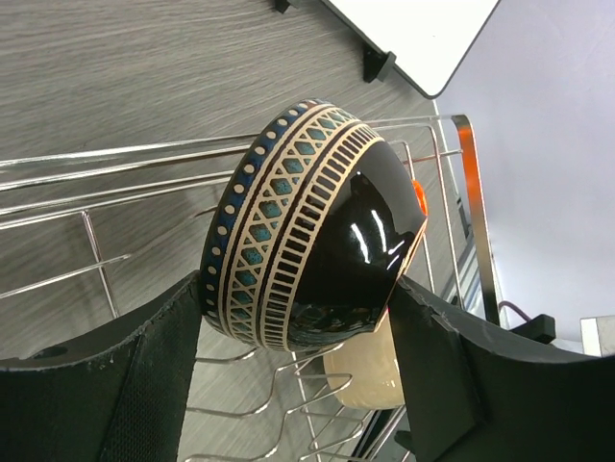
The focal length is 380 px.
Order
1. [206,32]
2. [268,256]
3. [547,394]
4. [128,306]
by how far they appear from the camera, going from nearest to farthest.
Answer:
1. [547,394]
2. [268,256]
3. [128,306]
4. [206,32]

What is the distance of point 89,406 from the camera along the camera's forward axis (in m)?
0.065

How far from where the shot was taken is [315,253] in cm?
12.3

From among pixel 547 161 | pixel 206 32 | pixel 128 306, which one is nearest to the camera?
pixel 128 306

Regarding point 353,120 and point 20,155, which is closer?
point 353,120

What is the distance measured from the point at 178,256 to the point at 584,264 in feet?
2.313

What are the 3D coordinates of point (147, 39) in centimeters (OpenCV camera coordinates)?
(-10.2, -12.2, 23.6)

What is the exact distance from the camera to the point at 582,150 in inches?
22.58

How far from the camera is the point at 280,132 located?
0.128 meters

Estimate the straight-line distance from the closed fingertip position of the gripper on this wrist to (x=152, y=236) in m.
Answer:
0.125

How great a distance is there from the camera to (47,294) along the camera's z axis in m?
0.188

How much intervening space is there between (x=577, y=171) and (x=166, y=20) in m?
0.625

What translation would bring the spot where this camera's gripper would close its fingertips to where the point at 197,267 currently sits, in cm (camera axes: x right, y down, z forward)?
(-7.1, 0.5, 10.5)

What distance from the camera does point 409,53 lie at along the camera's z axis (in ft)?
1.409

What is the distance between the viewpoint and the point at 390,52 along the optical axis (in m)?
0.404

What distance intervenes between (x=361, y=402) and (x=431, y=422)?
21.9cm

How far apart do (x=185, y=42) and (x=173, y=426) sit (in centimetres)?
24.2

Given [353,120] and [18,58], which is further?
[18,58]

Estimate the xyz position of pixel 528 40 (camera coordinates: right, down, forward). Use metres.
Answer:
(0.321, -0.279, 0.543)

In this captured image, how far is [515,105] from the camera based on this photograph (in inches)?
23.34

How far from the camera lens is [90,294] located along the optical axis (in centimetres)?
20.3

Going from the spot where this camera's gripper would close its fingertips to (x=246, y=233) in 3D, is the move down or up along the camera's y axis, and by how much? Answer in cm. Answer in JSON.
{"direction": "up", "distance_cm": 1.8}

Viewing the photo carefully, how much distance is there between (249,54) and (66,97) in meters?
0.147

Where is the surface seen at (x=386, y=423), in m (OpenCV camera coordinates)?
(0.090, 0.216, 0.428)

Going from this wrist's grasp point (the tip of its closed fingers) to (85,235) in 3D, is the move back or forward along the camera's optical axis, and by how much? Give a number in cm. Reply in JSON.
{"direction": "forward", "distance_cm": 5.3}

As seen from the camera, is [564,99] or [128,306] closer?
[128,306]

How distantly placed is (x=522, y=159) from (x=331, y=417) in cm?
52.8
